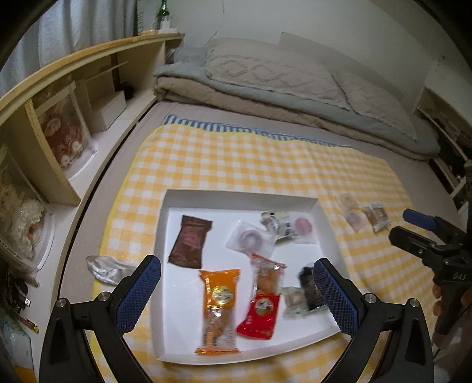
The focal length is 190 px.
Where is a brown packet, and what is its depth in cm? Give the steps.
Pixel: (185, 253)
Opposite edges: (176, 238), (203, 245)
Apparent size = √((203 − 176)² + (245 − 238)²) = 28 px
Actual size ≈ 4.8 cm
Depth = focal length × actual size ÷ apparent size = 190 × 4.8 ÷ 28 = 32.6 cm
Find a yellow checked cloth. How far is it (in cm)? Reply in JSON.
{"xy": [179, 156], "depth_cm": 43.2}
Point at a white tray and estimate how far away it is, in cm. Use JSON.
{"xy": [177, 297], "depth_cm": 25.7}
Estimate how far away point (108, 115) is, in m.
0.436
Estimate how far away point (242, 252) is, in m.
0.325
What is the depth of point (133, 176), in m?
0.364
